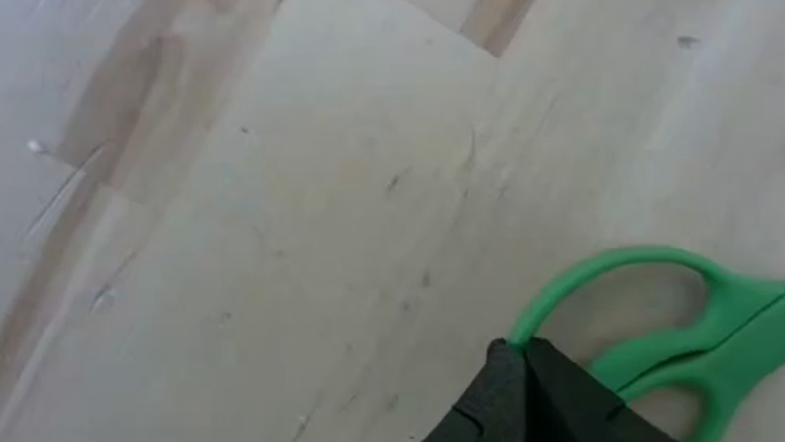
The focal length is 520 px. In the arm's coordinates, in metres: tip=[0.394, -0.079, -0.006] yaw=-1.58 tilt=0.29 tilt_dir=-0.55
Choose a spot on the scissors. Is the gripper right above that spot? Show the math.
Scissors: at (771, 320)
Going straight down, the gripper lands at: (512, 356)
Error right in the image ~ 0.058 m
Error up in the image ~ 0.008 m
Image right, in the arm's axes = (cos(yaw), sin(yaw)) = (cos(-1.58), sin(-1.58)) = (-0.009, -1.000)
Image up, in the arm's axes = (-sin(yaw), cos(yaw)) = (1.000, -0.009)
Move = error right * image right + error up * image up = 0.058 * (-0.009, -1.000) + 0.008 * (1.000, -0.009) = (0.007, -0.058) m
Goal = tip + move = (0.394, -0.079) + (0.007, -0.058) = (0.401, -0.137) m
Length of the move = sqrt(0.007**2 + (-0.058)**2) = 0.058 m
Lined up (within 0.02 m)? 0.058 >= 0.02, so no
